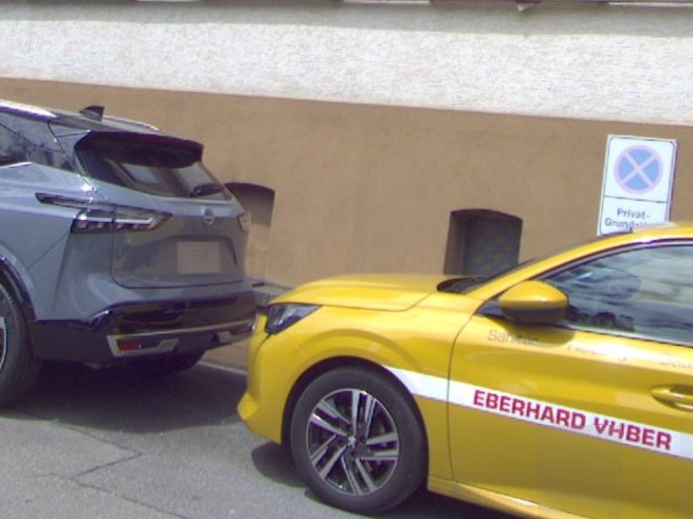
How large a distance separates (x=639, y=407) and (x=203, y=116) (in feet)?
15.0

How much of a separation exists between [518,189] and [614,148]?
0.63 meters

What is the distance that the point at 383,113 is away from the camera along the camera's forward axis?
7.12m

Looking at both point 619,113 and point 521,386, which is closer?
point 521,386

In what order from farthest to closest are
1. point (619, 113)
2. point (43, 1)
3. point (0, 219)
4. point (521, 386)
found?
point (43, 1), point (619, 113), point (0, 219), point (521, 386)

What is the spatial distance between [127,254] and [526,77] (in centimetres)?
292

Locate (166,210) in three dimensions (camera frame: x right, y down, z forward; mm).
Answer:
(-944, -247, 5408)

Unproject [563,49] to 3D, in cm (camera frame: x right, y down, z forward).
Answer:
(136, -128, 664)

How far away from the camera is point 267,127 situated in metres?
7.51

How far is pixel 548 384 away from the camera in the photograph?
4193mm

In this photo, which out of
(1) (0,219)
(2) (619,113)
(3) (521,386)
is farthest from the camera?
(2) (619,113)

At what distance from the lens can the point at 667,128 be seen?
632 centimetres

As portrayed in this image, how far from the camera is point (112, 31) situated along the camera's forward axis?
820cm

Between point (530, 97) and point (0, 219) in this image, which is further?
point (530, 97)

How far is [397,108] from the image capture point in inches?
278

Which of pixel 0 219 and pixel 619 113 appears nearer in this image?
pixel 0 219

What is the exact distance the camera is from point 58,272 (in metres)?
5.14

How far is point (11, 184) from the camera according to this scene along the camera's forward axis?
5.38 m

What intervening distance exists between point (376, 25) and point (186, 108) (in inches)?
63.4

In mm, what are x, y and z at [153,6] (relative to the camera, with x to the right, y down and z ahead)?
(-1516, -1913, 8028)

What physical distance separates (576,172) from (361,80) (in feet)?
5.32

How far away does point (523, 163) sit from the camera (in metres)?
6.71

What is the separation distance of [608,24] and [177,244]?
9.83 ft
